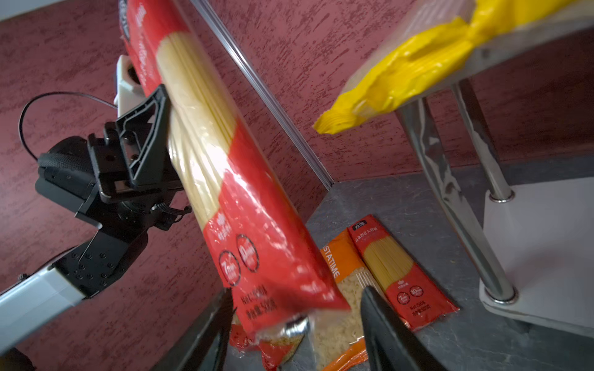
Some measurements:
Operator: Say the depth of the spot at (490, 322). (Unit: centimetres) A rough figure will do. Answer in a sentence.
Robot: The estimated depth of the spot at (490, 322) from the camera is 29 cm.
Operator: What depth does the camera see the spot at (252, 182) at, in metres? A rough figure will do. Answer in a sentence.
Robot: From where the picture was taken, the spot at (252, 182) is about 0.11 m away.
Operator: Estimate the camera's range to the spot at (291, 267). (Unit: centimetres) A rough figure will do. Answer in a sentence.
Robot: Seen from the camera, the spot at (291, 267) lies at a depth of 10 cm.
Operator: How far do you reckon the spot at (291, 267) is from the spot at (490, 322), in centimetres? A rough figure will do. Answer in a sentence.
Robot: The 3D distance between the spot at (291, 267) and the spot at (490, 322) comes to 37 cm.
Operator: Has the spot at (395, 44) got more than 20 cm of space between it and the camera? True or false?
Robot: false
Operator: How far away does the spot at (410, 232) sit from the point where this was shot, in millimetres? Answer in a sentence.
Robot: The estimated depth of the spot at (410, 232) from the camera is 488 mm.
